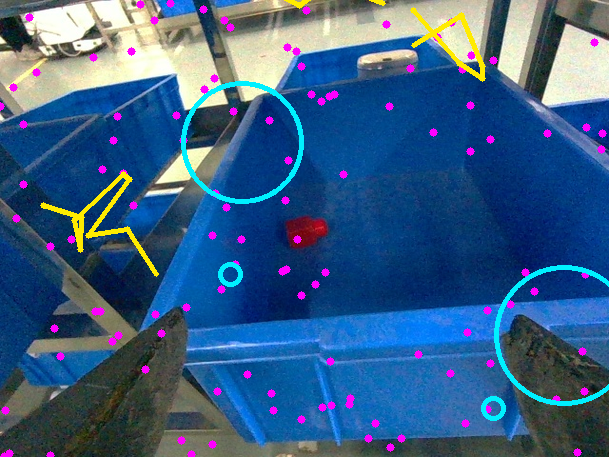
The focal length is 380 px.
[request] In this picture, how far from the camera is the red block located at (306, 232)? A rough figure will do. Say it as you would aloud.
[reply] Fifty-five centimetres
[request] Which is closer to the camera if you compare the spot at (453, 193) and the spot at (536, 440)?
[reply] The spot at (536, 440)
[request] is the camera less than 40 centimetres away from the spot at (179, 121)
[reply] Nope
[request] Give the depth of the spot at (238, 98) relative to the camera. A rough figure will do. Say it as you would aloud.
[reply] One hundred one centimetres
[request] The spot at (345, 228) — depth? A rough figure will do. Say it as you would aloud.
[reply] Fifty-eight centimetres
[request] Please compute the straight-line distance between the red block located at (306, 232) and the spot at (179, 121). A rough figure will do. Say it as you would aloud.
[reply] Sixty-five centimetres
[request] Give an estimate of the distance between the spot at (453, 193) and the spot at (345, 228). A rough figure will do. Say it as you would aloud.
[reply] Eighteen centimetres
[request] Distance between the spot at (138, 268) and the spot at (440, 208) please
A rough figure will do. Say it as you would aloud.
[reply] Forty-five centimetres
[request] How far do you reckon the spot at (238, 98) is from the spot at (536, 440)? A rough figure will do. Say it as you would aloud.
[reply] One hundred four centimetres
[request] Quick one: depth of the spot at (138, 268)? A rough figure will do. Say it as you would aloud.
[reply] Fifty-one centimetres
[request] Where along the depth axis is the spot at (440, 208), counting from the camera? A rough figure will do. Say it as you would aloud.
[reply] Fifty-nine centimetres
